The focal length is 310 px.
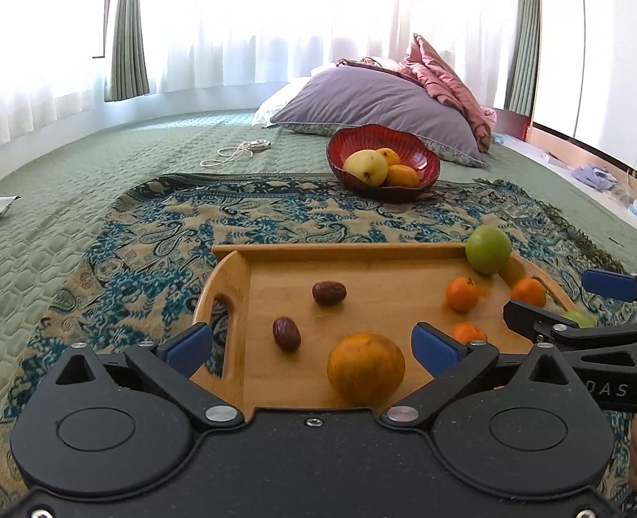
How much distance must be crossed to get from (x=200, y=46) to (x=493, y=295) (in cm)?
166.6

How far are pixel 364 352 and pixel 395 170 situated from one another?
16.48 inches

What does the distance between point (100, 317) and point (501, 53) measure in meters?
2.038

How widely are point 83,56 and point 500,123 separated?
2.283 m

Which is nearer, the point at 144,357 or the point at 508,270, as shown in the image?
the point at 144,357

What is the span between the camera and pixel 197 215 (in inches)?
16.47

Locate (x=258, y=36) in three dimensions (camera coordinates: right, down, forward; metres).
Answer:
(-0.299, -1.112, 1.231)

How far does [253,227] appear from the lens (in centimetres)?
40.4

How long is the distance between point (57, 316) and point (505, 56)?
2.089 m

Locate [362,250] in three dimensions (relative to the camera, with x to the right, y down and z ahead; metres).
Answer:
(0.048, -0.010, 0.337)

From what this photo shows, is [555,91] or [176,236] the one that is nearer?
[176,236]

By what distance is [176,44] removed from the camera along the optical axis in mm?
1194

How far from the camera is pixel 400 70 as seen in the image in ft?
3.250

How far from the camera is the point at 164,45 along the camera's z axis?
46.51 inches

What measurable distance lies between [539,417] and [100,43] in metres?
1.847

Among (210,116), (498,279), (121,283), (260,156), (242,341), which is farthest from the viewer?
(210,116)

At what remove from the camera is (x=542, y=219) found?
488 millimetres

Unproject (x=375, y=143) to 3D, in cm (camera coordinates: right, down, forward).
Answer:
(11.8, -23.6, 59.5)

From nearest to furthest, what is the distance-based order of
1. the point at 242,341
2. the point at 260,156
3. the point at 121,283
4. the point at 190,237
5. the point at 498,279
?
1. the point at 242,341
2. the point at 121,283
3. the point at 498,279
4. the point at 190,237
5. the point at 260,156

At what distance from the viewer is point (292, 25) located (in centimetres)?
120.9

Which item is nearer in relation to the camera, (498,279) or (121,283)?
(121,283)

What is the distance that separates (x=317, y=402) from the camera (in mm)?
200

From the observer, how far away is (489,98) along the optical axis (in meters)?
1.411
